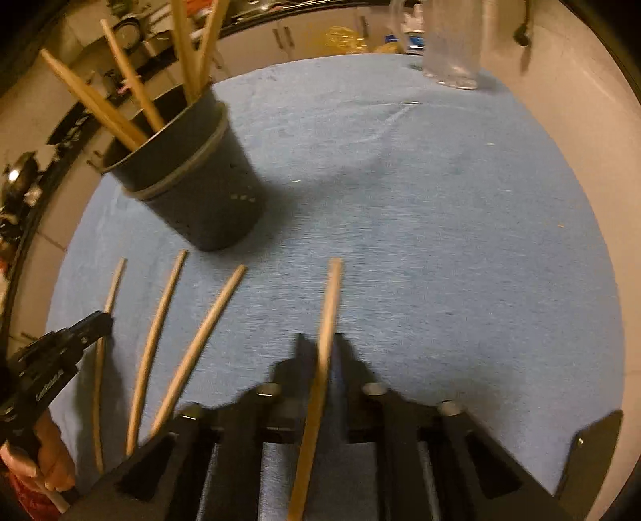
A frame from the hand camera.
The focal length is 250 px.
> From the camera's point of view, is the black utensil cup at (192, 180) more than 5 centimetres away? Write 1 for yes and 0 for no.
1
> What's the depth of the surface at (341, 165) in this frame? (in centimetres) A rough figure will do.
It's roughly 18 centimetres from the lens.
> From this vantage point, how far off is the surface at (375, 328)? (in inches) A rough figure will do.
I'd say 5 inches.
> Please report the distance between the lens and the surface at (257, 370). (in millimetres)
I'd estimate 137 millimetres.
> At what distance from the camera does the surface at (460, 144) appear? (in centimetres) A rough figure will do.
Roughly 17 centimetres.
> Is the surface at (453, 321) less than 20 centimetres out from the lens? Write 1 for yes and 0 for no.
1
